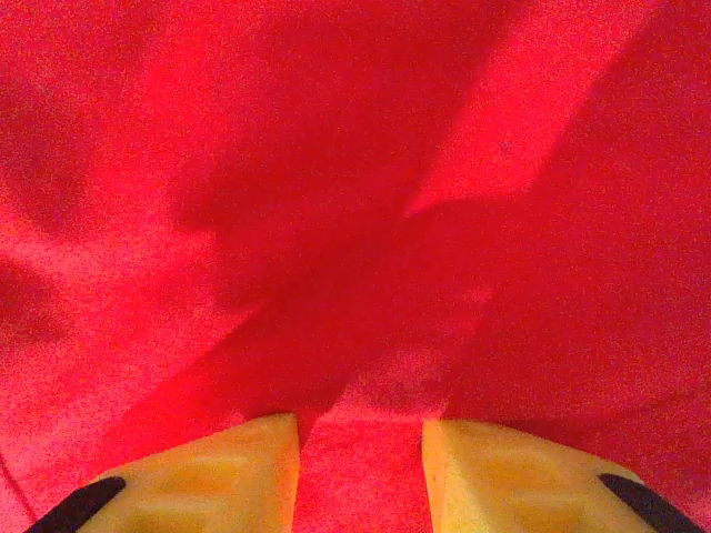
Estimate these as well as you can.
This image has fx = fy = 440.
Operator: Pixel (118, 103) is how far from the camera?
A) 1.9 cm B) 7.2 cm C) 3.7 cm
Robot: B)
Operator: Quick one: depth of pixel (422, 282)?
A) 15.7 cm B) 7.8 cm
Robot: B)
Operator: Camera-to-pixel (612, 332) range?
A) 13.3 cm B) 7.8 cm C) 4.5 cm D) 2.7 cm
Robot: B)
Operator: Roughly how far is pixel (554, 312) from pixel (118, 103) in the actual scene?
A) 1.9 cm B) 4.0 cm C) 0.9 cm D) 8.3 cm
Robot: D)
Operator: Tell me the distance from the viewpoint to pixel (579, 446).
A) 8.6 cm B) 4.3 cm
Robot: A)
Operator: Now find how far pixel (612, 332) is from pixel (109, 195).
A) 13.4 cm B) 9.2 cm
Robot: B)
